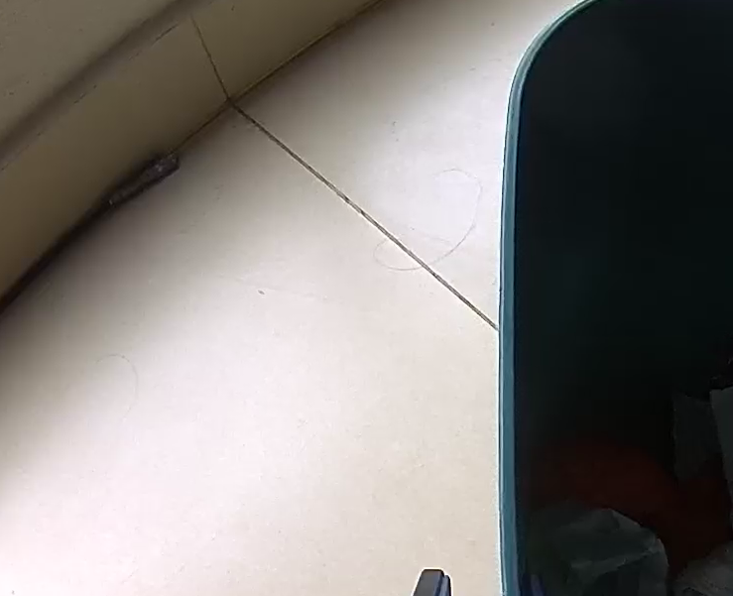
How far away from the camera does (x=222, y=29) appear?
57.2 cm

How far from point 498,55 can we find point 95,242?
0.353 m

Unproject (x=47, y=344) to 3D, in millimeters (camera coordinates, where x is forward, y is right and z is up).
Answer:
(530, -246, -26)

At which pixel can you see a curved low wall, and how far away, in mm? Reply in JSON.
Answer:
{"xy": [32, 47], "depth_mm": 467}

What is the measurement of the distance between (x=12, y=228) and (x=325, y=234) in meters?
0.249

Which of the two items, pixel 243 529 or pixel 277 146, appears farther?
pixel 277 146

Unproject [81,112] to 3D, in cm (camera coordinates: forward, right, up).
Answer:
(52.9, -22.1, 14.7)

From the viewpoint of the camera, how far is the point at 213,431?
0.471m

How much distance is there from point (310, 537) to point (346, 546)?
0.075 feet

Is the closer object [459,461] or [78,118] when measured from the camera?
[459,461]

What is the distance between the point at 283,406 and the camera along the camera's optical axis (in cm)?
47.2

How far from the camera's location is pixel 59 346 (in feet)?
1.729

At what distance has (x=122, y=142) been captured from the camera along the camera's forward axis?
57.0 centimetres

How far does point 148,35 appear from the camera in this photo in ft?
1.738

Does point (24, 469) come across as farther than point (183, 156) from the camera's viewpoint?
No

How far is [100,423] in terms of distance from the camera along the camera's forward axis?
0.488 metres

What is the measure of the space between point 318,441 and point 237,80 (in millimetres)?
325

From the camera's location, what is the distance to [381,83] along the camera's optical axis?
0.586 metres
